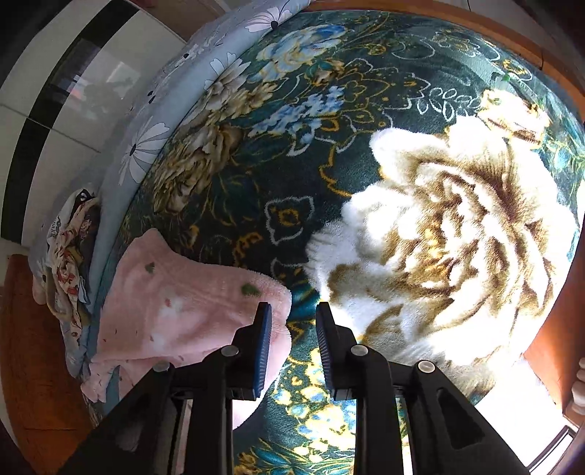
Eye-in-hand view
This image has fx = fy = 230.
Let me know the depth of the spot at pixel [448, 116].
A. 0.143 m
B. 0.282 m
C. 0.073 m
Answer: A
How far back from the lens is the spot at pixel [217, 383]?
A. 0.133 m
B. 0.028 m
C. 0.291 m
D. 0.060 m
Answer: D
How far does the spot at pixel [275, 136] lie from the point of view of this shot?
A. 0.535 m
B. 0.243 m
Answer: B
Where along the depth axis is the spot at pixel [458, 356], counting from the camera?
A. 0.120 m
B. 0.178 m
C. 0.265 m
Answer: A
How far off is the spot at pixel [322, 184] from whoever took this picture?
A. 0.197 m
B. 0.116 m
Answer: A
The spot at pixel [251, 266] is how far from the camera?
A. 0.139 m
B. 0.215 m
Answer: B
